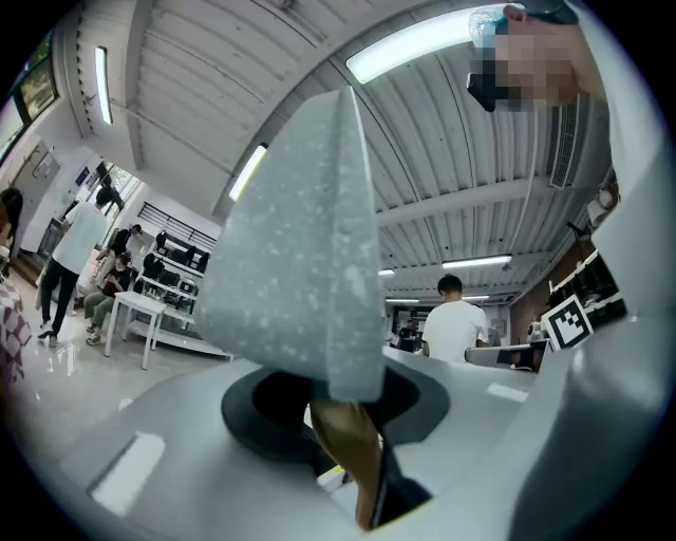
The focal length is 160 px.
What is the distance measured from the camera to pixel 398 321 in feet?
15.760

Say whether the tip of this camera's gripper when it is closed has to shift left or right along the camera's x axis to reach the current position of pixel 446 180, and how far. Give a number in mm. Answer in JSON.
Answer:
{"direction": "right", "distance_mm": 1310}

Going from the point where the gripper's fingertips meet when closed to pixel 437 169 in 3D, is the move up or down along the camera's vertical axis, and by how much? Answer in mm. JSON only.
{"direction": "up", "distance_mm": 1188}

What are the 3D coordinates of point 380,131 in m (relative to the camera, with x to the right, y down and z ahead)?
(0.436, -1.358, 1.258)

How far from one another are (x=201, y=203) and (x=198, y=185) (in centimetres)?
51.5

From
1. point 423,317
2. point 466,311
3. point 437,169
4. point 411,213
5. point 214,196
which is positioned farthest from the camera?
point 423,317

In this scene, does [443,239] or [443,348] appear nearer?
[443,348]

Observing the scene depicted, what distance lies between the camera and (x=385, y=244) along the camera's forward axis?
10.521ft

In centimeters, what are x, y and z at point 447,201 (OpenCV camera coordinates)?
(138.4, -84.5, 167.5)

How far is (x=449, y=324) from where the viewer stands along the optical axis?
0.884 m

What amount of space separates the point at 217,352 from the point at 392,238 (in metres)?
4.045

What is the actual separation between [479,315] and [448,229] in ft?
6.623

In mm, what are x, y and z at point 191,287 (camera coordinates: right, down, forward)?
(-2603, 347, 2273)

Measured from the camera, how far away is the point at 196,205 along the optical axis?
8.450 ft

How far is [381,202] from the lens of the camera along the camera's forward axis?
2.160 metres

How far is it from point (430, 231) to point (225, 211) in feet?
13.507

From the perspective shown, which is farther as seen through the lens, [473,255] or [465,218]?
[473,255]

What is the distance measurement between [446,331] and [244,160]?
2.767 metres

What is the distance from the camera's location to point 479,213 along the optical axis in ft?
5.913

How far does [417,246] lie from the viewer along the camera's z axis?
2.990m

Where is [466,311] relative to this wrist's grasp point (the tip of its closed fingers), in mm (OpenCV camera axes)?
(844, 227, 751)

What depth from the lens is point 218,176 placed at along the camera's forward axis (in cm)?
203.9

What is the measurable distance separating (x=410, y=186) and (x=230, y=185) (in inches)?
105.67

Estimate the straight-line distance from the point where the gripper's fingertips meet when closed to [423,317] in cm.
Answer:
513.3

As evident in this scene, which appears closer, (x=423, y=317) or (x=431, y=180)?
(x=431, y=180)

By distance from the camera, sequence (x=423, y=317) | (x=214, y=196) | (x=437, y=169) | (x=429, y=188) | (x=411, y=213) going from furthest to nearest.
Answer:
(x=423, y=317) → (x=214, y=196) → (x=411, y=213) → (x=429, y=188) → (x=437, y=169)

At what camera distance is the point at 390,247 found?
3283 mm
